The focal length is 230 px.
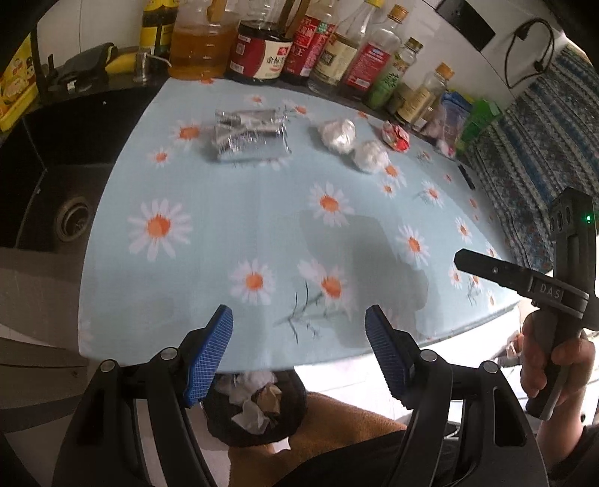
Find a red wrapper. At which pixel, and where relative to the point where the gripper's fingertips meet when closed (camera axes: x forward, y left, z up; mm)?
[395,137], offset (228, -173, 239)

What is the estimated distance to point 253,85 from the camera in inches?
12.81

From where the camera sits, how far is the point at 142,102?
0.781 feet

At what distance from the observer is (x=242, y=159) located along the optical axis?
247mm

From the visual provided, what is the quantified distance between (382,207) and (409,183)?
10.9 cm

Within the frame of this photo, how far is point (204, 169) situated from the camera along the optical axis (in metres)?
0.224

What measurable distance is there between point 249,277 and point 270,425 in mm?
479

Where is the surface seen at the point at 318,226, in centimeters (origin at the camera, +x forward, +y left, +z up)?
(24.4, -1.8, 2.5)

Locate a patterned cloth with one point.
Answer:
(543, 131)

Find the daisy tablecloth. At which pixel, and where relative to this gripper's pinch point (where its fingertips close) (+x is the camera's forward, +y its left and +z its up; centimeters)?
(262,210), offset (9.8, 3.8, 7.5)

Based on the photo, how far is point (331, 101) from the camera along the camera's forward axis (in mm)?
385

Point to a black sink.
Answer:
(56, 187)

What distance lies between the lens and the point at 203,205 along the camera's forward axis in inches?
8.18

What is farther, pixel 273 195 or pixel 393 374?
pixel 273 195

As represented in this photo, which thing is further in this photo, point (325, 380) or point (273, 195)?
point (325, 380)

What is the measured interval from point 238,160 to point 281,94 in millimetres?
197

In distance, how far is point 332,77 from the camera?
339 millimetres

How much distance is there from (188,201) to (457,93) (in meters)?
0.647

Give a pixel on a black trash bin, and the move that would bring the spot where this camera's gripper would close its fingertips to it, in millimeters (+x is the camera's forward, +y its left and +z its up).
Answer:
(258, 407), offset (338, 104, -351)

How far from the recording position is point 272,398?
483 millimetres

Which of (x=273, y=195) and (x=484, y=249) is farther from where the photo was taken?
(x=484, y=249)

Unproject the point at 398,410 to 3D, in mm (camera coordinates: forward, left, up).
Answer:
(1057, -588, -968)

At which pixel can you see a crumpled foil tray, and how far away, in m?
(249,137), 0.207 m
